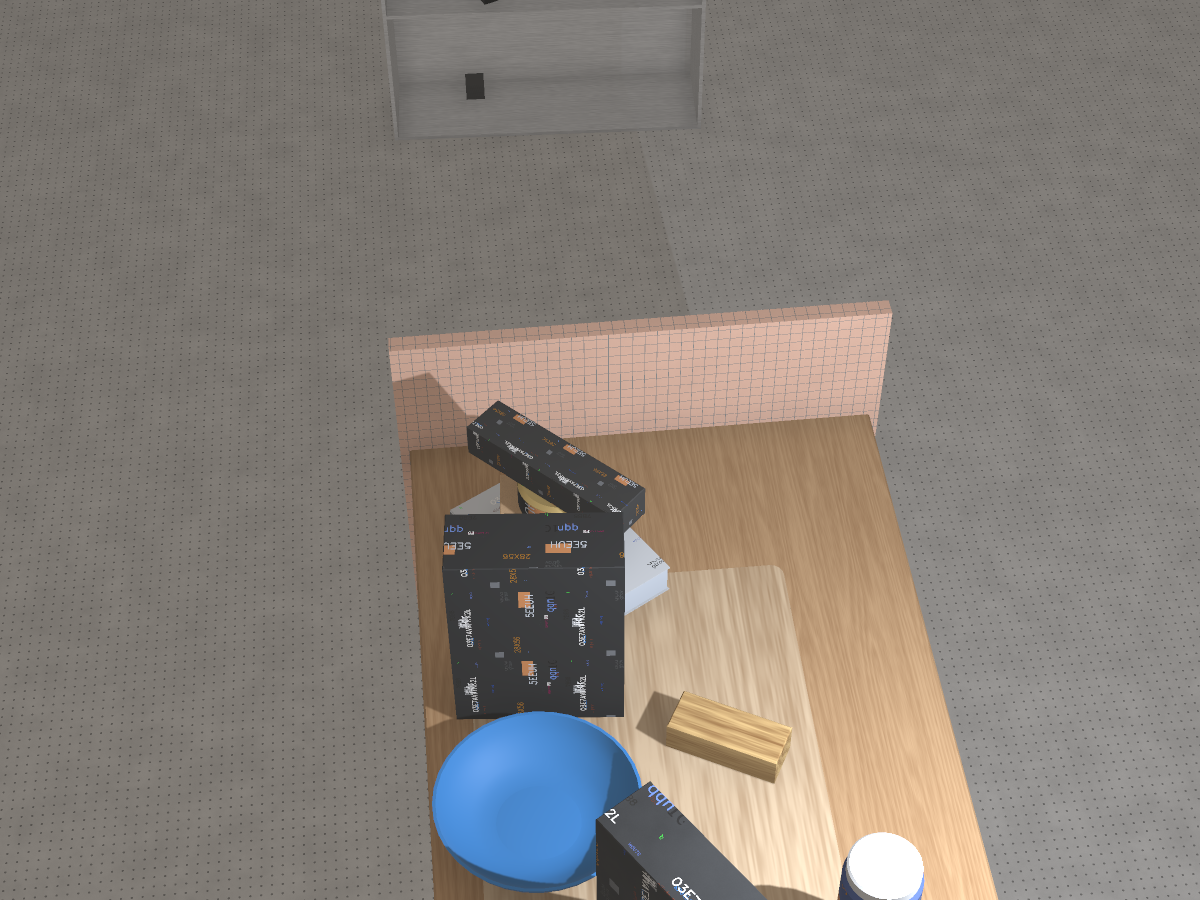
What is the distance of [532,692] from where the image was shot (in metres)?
1.924

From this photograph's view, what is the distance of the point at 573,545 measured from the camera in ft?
5.922

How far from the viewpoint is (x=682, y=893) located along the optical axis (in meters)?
1.588

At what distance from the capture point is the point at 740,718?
1.913m

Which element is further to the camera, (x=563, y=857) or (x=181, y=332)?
(x=181, y=332)

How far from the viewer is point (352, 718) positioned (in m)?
2.855

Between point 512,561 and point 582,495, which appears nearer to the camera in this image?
point 512,561

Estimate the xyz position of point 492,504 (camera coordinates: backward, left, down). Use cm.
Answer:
(-209.5, 11.1, 5.6)

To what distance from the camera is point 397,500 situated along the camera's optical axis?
312.9 centimetres

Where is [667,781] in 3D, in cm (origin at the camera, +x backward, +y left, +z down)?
(-190.7, -6.3, 31.2)

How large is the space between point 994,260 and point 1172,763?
3.396ft

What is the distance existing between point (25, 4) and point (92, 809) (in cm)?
191.2

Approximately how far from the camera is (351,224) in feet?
11.694

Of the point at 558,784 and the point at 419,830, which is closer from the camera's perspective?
the point at 558,784

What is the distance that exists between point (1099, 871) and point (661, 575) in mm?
979

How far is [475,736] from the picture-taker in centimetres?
189.2

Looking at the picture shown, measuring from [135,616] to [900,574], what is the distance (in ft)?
4.416
